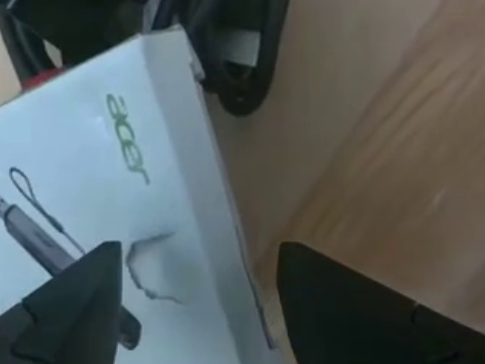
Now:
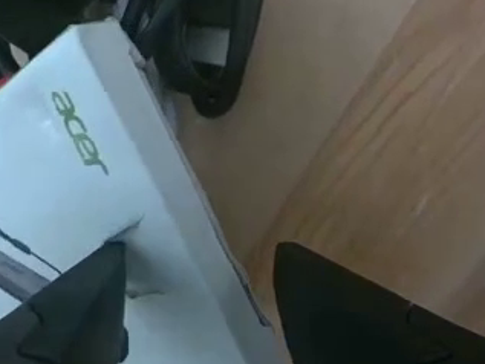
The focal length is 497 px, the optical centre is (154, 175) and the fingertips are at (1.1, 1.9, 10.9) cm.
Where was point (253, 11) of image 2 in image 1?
[281, 13]
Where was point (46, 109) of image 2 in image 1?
[100, 107]
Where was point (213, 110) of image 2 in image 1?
[241, 109]
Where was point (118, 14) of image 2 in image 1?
[150, 14]
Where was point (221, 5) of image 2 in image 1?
[249, 7]
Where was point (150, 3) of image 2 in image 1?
[184, 5]
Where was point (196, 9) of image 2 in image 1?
[226, 11]
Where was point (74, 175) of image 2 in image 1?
[117, 175]
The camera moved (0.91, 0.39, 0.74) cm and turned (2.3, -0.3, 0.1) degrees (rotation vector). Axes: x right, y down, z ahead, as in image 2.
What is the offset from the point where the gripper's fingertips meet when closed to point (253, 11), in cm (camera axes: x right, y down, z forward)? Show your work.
Same point in image 1: (281, 13)
Lens distortion: small
Corrected for the turn = (281, 13) rotated by (-2.3, 0.3, -0.1) degrees = (282, 34)
Disparity in x = 282 - 253 = 29 px
Pixels from centre = 282 - 154 = 128 px
Depth = (focal length * move right - pixels from centre * move ahead) / disparity = (497 * 0.91 - 128 * 0.74) / 29 = (452.27 - 94.72) / 29 = 357.55 / 29 = 12.3 cm
Right of the camera = (x - centre x) * depth / focal length = (253 - 154) * 12.3 / 497 = 2.5 cm
Down from the camera = (y - centre y) * depth / focal length = (11 - 175) * 12.3 / 497 = -4.1 cm
From the fingertips = (right, down, depth) - fingertips = (2.5, -4.1, 12.3) - (1.1, 1.9, 10.9) = (1.4, -6.0, 1.4) cm
Between the fingers? no
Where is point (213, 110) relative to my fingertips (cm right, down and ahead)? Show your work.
Same point in image 1: (241, 109)
Lens distortion: small
Corrected for the turn = (241, 109) rotated by (-2.3, 0.3, -0.1) degrees = (243, 129)
Disparity in x = 243 - 213 = 30 px
Pixels from centre = 243 - 154 = 89 px
Depth = (focal length * move right - pixels from centre * move ahead) / disparity = (497 * 0.91 - 89 * 0.74) / 30 = (452.27 - 65.86) / 30 = 386.41 / 30 = 12.9 cm
Right of the camera = (x - centre x) * depth / focal length = (213 - 154) * 12.9 / 497 = 1.5 cm
Down from the camera = (y - centre y) * depth / focal length = (110 - 175) * 12.9 / 497 = -1.7 cm
From the fingertips = (right, down, depth) - fingertips = (1.5, -1.7, 12.9) - (1.1, 1.9, 10.9) = (0.4, -3.6, 2.0) cm
Between the fingers? no
